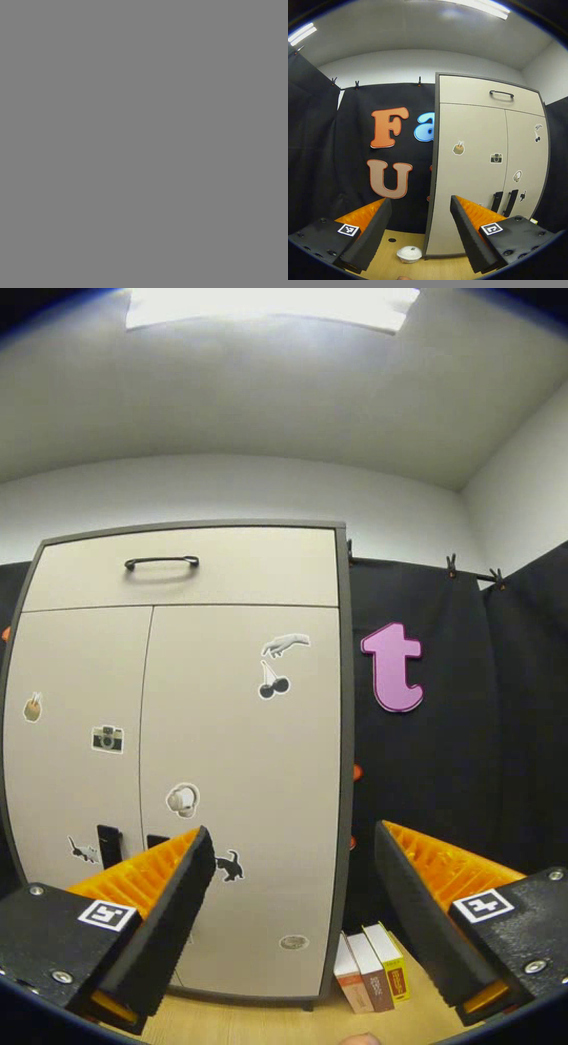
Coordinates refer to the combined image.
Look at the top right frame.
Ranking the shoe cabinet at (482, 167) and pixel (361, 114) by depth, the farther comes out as pixel (361, 114).
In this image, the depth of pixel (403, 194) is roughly 0.817 m.
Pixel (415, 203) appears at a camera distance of 0.806 m.
